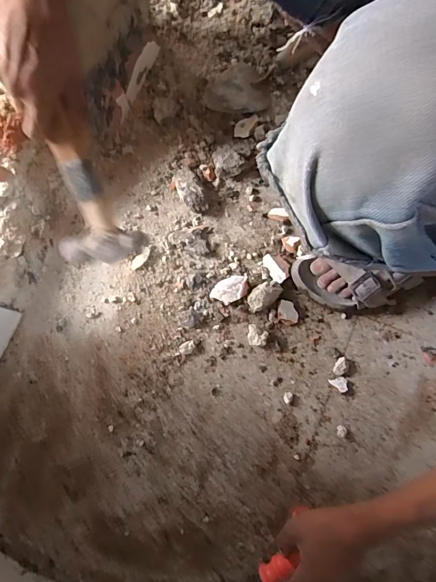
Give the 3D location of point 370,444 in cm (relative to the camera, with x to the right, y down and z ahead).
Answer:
(21.9, 22.0, 54.7)

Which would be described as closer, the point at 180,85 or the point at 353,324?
the point at 353,324

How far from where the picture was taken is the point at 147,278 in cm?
61.7

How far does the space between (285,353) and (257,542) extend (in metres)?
0.262

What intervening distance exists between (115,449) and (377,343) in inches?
16.70

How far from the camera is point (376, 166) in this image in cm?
17.3

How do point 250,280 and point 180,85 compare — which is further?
point 180,85

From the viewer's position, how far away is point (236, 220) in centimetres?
62.9

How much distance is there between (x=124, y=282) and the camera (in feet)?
2.029

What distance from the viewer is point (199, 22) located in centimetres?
69.8

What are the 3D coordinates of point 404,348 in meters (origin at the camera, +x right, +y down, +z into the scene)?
(0.280, 0.086, 0.572)

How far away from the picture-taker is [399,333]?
577 millimetres

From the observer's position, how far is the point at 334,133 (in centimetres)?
17.7

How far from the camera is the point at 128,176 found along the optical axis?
0.656 meters

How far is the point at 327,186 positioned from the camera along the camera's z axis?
0.647 ft

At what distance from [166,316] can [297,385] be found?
22.7 cm

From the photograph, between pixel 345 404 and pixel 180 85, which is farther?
pixel 180 85

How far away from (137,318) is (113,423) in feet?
0.532

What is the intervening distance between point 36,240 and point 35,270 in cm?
5.0

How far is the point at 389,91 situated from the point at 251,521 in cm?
55.6

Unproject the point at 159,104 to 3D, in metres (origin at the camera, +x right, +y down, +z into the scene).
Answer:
(-0.101, -0.318, 0.647)
